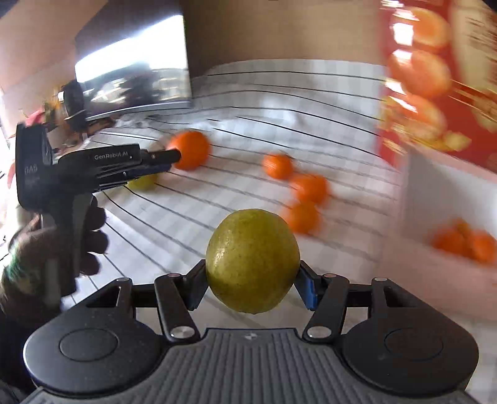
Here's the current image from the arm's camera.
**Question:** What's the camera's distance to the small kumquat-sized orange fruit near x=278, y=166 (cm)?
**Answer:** about 33.4 cm

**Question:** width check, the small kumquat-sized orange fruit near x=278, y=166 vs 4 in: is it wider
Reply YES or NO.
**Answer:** NO

